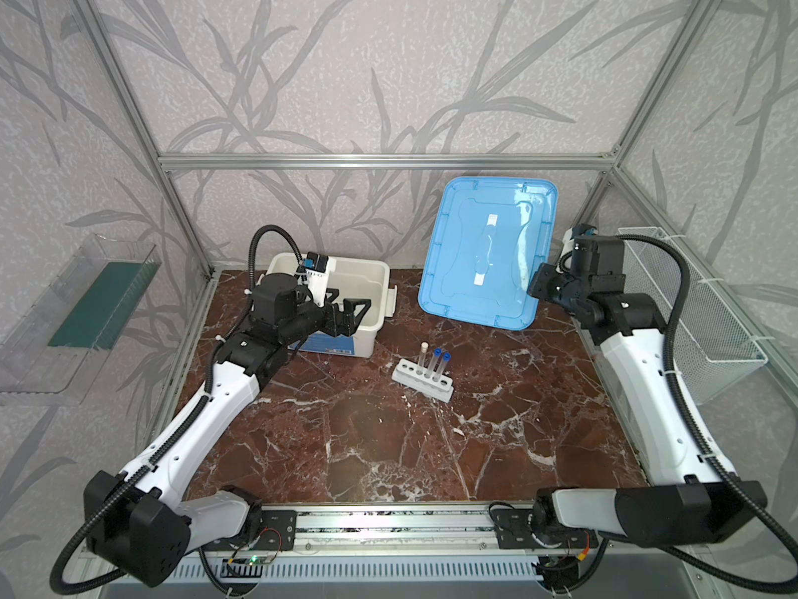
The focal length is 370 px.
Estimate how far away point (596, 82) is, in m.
0.851
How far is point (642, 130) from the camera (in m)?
0.894
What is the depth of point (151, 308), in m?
0.988
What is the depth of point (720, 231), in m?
0.719
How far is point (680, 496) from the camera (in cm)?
37.9
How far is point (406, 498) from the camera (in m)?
0.800
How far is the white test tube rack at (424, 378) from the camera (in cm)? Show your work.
Physical size ≈ 16.5 cm
Edges: (393, 366), (454, 391)
Size in pixels = √((454 − 393)² + (391 − 366)²) = 66 px
Distance from the camera = focal length × physical size / size in pixels = 370 × 16.5 / 66 = 92.5 cm
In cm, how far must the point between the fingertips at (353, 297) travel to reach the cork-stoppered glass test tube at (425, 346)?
23.4
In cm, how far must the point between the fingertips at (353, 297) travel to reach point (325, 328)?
10.5
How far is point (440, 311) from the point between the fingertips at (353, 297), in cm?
21.0
